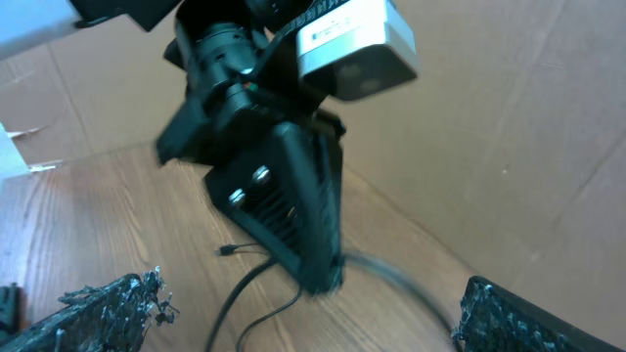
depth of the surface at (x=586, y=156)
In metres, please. about 0.43 m
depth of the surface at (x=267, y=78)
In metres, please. about 0.16 m
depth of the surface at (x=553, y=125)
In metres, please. about 0.45 m
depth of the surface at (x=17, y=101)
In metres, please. about 0.75 m
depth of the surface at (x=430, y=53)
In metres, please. about 0.58 m
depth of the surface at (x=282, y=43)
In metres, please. about 0.15 m
